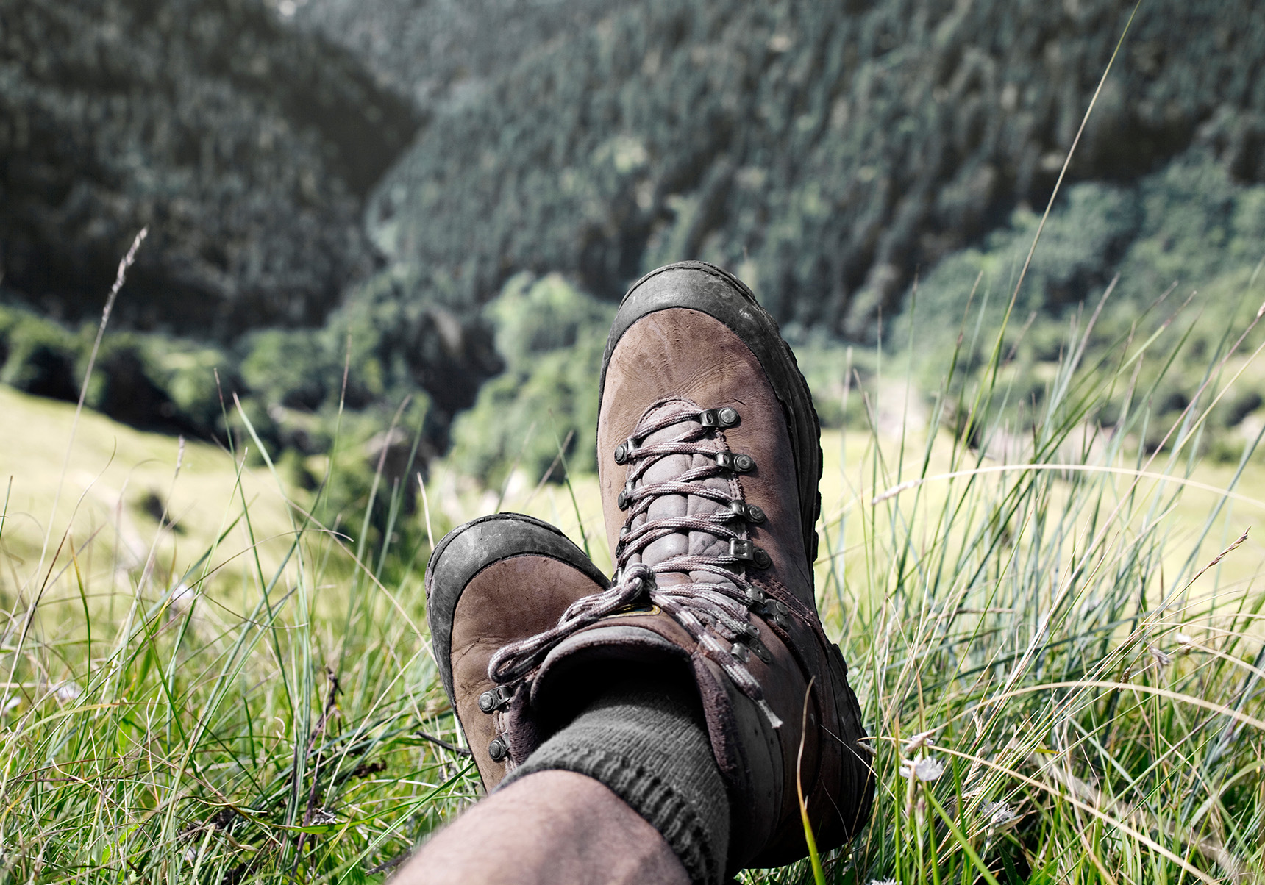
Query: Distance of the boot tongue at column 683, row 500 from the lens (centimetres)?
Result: 43.3 centimetres
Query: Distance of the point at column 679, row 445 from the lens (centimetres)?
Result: 45.9 centimetres
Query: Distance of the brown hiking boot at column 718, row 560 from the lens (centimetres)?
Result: 38.9 centimetres
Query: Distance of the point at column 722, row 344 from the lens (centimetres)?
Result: 48.1 centimetres
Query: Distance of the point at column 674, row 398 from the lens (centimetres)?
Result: 48.6 centimetres
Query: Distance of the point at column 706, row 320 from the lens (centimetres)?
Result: 48.6 centimetres
